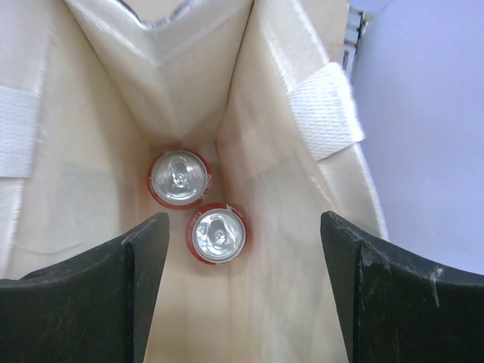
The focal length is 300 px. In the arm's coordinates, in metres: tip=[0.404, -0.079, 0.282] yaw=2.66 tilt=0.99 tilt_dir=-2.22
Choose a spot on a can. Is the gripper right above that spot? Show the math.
Can: pixel (178, 174)
Where the gripper would land: (208, 213)
Error right in the picture ≈ -0.030 m
Error up in the picture ≈ 0.040 m
Picture right, in the arm's axes = (cos(yaw), sin(yaw)) = (cos(2.66), sin(2.66)) = (-0.886, 0.463)
Picture up, in the arm's axes = (-sin(yaw), cos(yaw)) = (-0.463, -0.886)
Move = error right · picture right + error up · picture up = -0.030 · (-0.886, 0.463) + 0.040 · (-0.463, -0.886) = (0.008, -0.049) m
Target = tip + move = (0.404, -0.079) + (0.008, -0.049) = (0.412, -0.128) m
Length of the move = √(0.008² + (-0.049)²) = 0.050 m
Lined up (within 0.02 m)? 0.050 ≥ 0.02, so no
